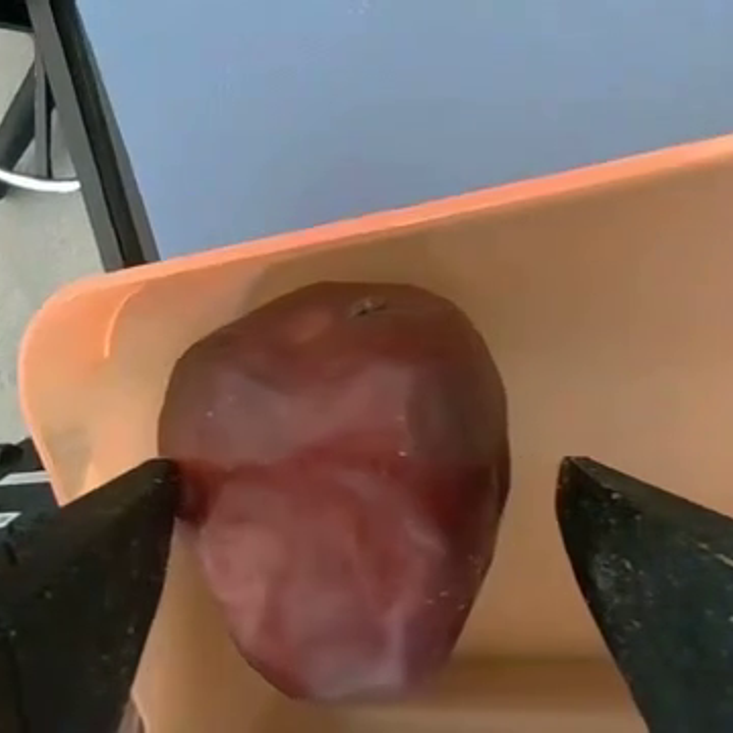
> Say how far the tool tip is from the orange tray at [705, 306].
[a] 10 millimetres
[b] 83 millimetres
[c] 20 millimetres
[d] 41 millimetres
[b] 83 millimetres
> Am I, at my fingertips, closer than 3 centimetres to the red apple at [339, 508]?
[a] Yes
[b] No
[a] Yes
